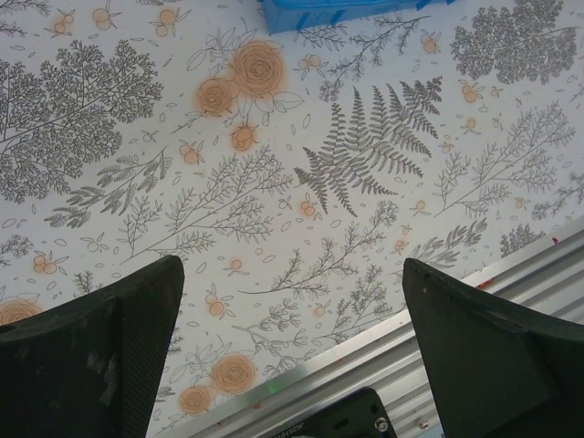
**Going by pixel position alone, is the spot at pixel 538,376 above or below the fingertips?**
Below.

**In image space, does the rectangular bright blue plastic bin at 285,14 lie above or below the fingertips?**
Above.

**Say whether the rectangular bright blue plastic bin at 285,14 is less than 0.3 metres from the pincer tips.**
Yes.

